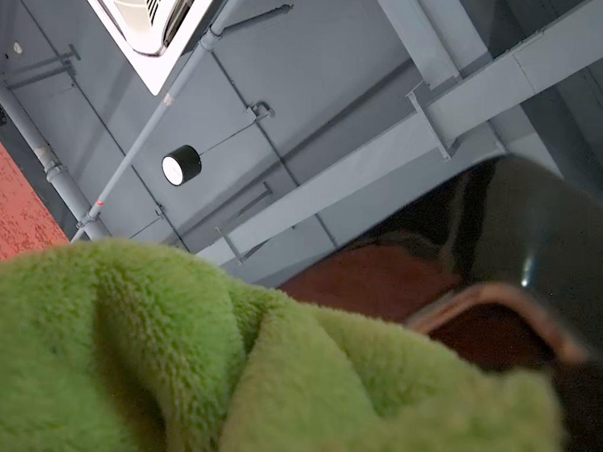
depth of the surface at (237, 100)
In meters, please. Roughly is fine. 2.75
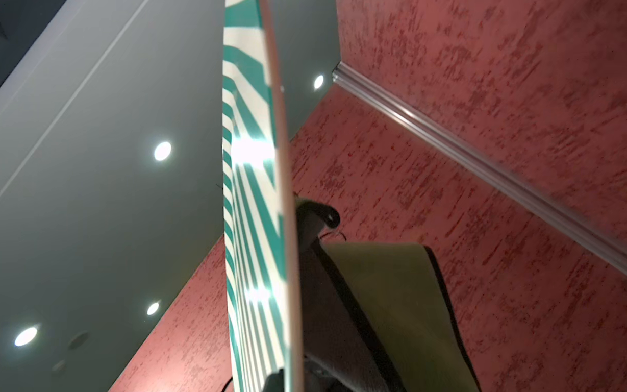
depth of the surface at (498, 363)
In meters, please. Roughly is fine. 0.71
